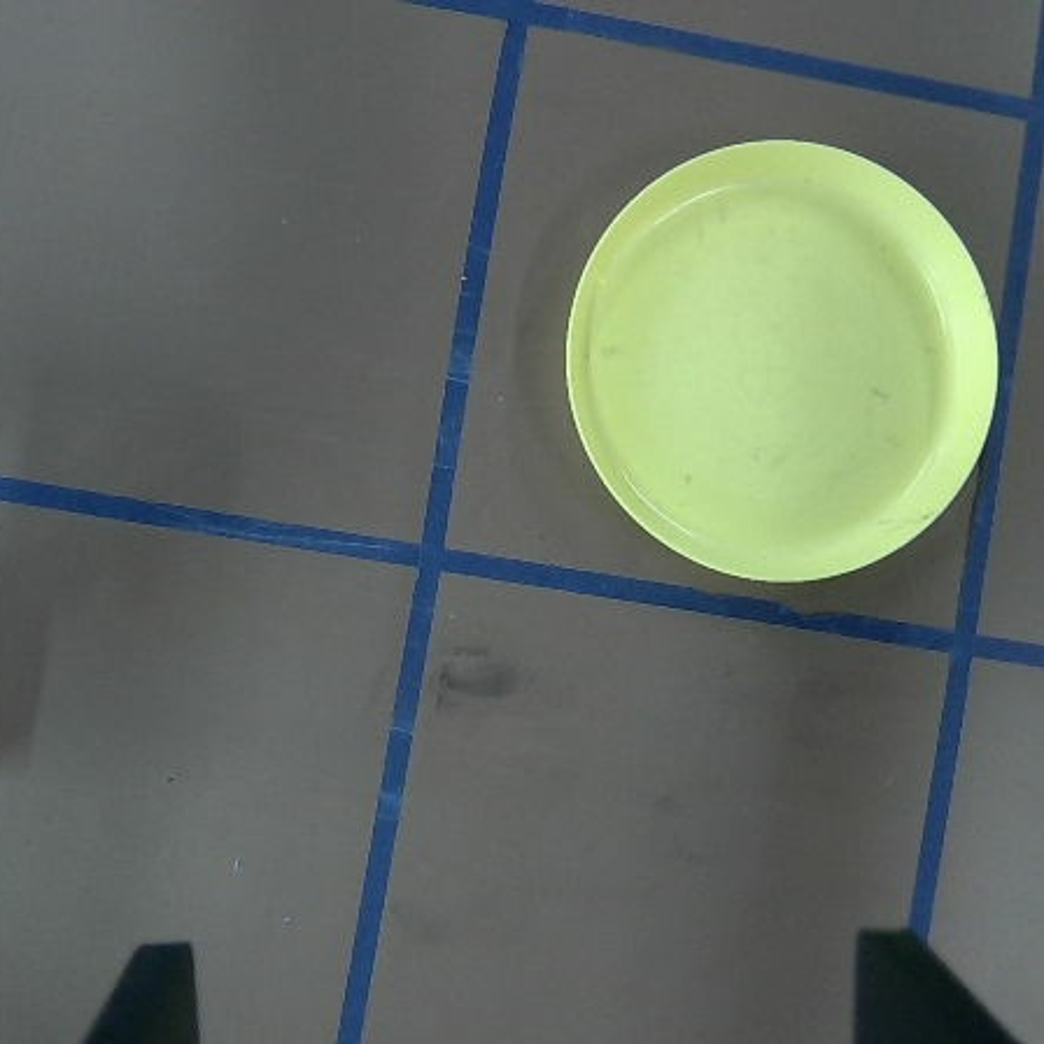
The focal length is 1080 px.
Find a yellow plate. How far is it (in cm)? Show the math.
Pixel: (781, 339)
Edges: (628, 206), (936, 514)
Size in the image = √((936 − 628)² + (514 − 206)²) = 436 px
Physical size ≈ 18.4 cm
Distance from the camera = focal length × physical size / size in the image = 1080 × 18.4 / 436 = 45.6 cm
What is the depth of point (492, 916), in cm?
45.9
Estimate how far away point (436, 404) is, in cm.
45.9
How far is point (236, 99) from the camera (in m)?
0.455
